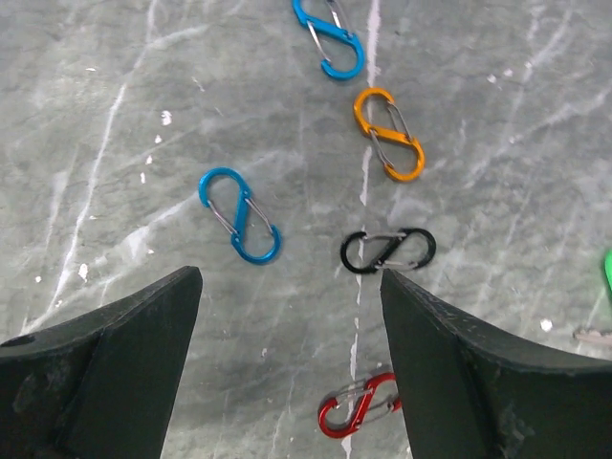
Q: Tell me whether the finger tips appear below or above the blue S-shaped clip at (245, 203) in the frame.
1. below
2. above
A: 1. below
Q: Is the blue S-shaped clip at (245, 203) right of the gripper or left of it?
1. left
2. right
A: 1. left
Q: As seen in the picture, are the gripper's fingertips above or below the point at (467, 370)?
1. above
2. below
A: 1. above
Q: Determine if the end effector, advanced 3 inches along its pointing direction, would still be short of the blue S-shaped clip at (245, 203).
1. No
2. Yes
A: 1. No
